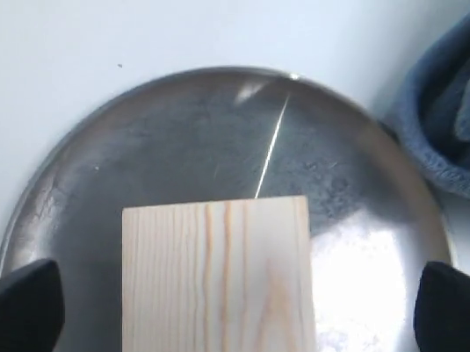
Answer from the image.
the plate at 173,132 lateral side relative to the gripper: Left.
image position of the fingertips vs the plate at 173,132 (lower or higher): Lower.
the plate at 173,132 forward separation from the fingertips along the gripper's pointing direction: 167 millimetres.
